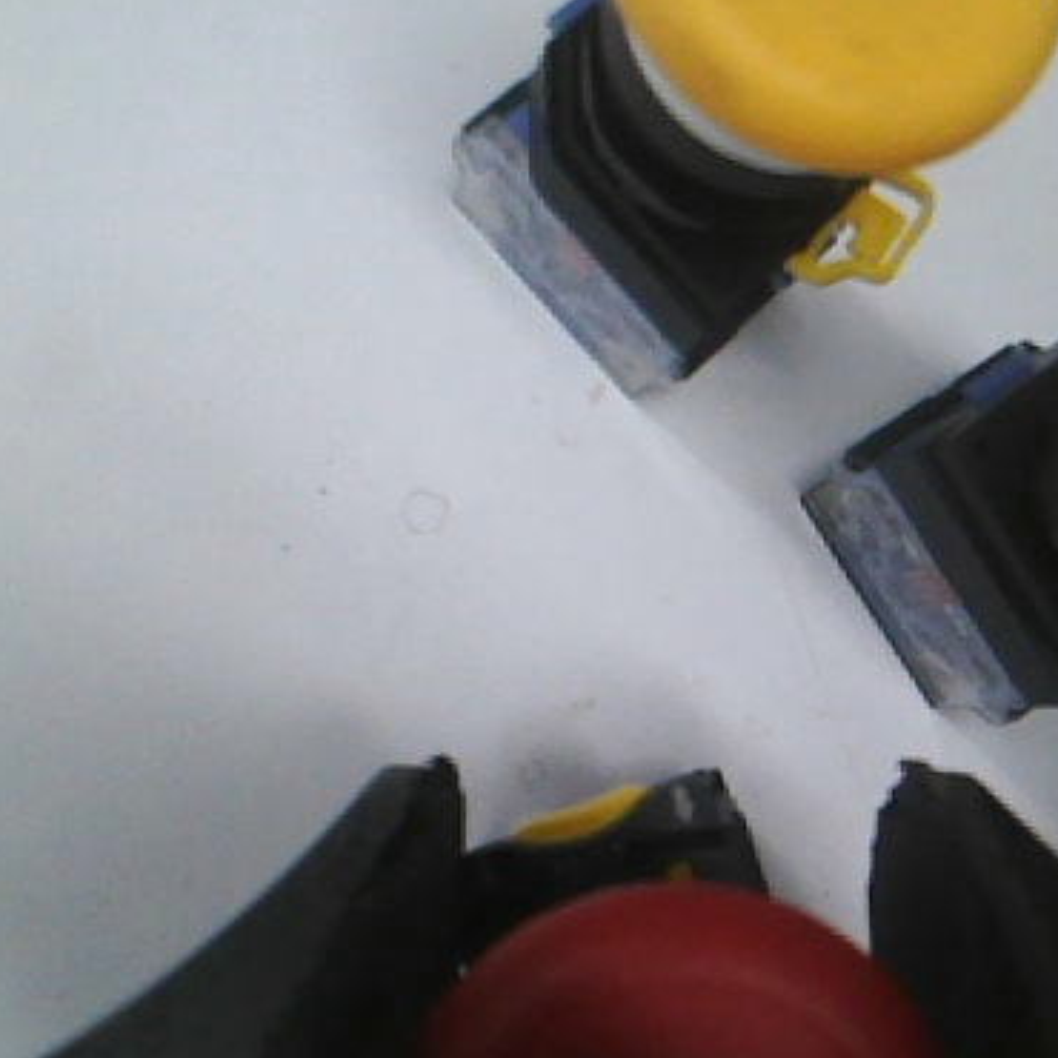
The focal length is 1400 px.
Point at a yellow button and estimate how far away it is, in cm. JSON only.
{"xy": [856, 47], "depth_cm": 10.2}
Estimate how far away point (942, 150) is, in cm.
10.7
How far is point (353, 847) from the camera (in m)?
0.106
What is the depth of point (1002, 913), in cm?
9.8
